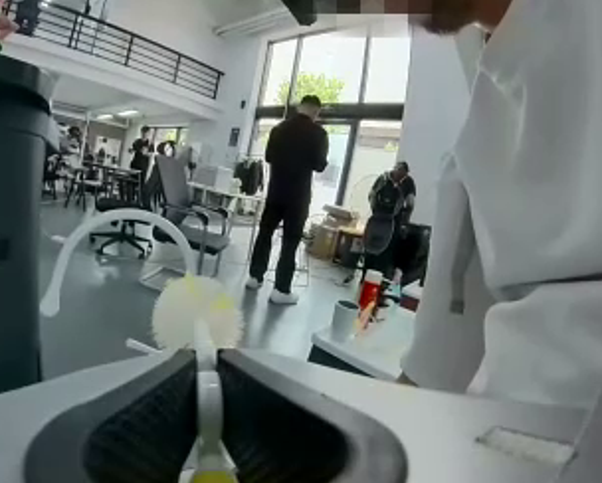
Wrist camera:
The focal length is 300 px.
farther from camera: pixel (218,99) than pixel (119,272)? (Y/N) Y.
For this image, determine the depth of pixel (280,311). 2.31 metres.
Need depth of pixel (38,193) from the camera. 0.41 metres.
How far is pixel (109,260) from where the picture was taken? 2.18 metres.
Depth of pixel (436,52) from the viewer? 4.04 metres.
What's the camera depth reading for pixel (329,66)? 5.31 metres.
What is the true 3D distance from pixel (38,193) to pixel (329,66)? 5.97 metres.
